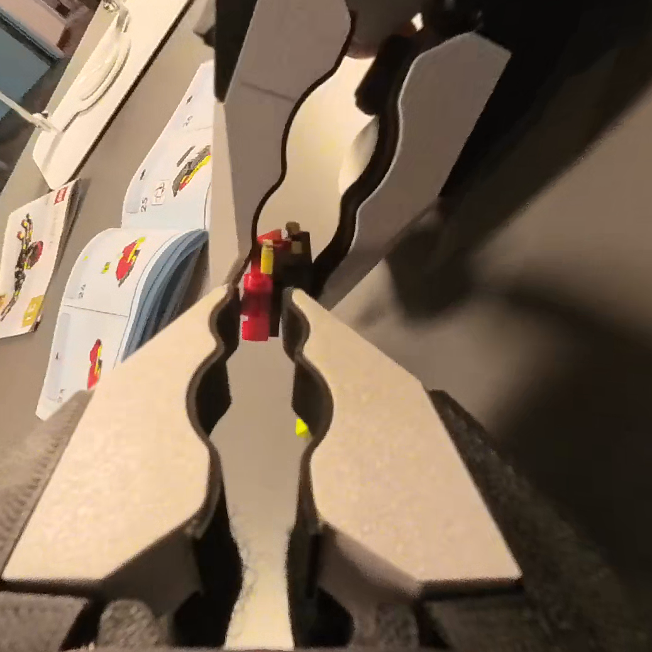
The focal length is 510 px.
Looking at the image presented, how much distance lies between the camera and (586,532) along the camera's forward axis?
0.130m

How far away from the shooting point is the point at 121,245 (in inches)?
11.27

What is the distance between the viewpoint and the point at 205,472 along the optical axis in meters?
0.076

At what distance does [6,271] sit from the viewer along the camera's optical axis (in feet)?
1.379

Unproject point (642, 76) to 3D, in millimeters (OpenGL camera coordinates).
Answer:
(93, 75, -172)

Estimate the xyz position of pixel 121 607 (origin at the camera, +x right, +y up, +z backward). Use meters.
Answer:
(-0.025, -0.034, -0.056)

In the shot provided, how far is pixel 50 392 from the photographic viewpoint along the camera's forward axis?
296 mm

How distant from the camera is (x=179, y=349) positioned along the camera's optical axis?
10.3 centimetres

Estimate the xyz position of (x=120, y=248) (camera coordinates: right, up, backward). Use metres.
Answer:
(-0.123, 0.045, -0.284)

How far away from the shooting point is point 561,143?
0.581 feet

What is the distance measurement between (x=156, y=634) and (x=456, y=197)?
0.563 feet

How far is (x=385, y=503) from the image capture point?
7.5 cm

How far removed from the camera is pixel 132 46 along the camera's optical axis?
0.455m
